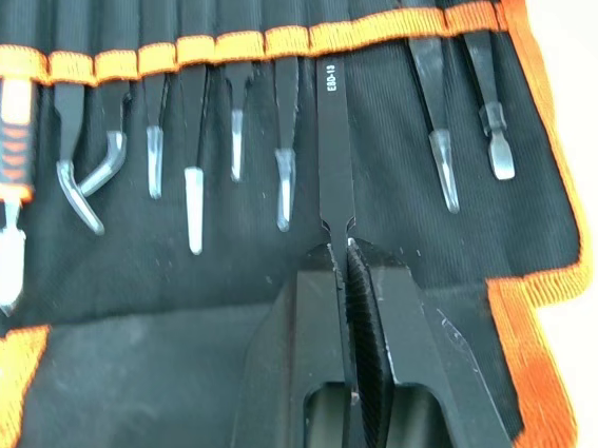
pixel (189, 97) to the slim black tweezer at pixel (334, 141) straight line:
5.4 cm
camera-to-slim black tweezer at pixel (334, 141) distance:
13.3 cm
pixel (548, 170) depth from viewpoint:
13.0 cm
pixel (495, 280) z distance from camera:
12.3 cm
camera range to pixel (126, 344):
12.6 cm
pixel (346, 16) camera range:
14.6 cm
